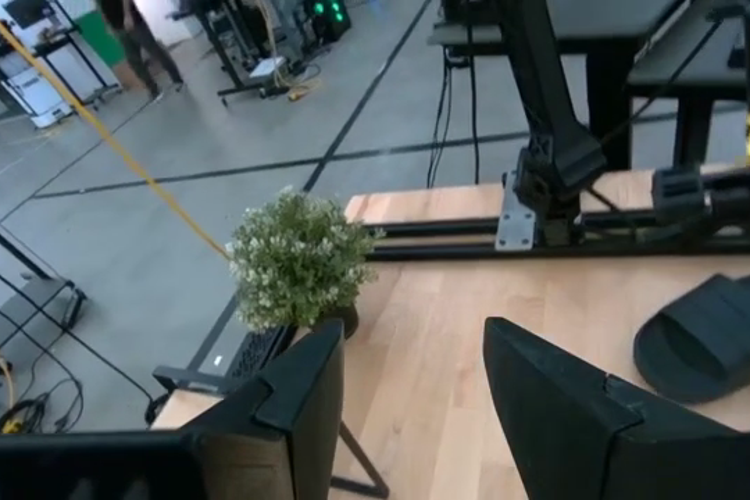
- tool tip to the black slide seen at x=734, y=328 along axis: 10 inches.
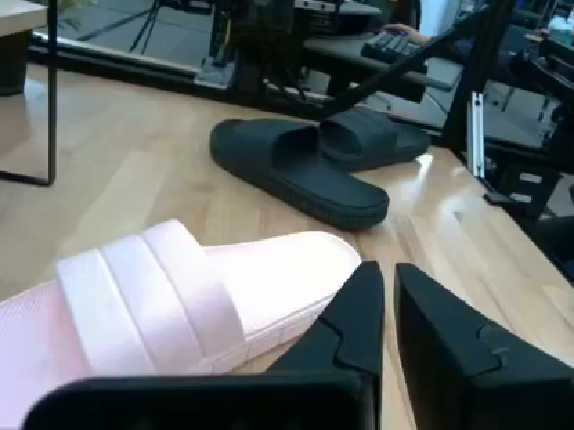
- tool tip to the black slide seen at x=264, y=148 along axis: 14 inches.
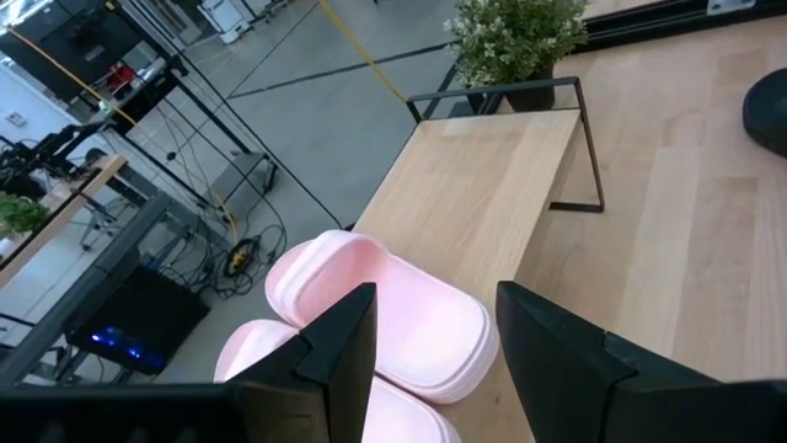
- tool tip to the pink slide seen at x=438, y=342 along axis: 5 inches.
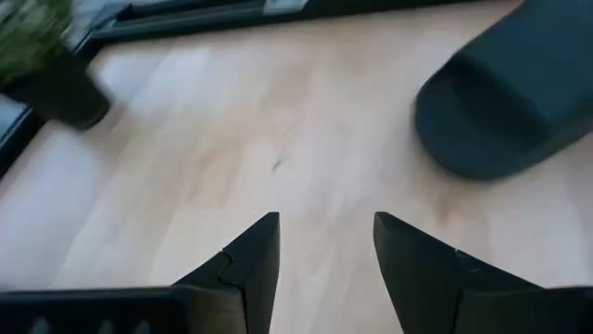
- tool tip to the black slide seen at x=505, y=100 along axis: 4 inches.
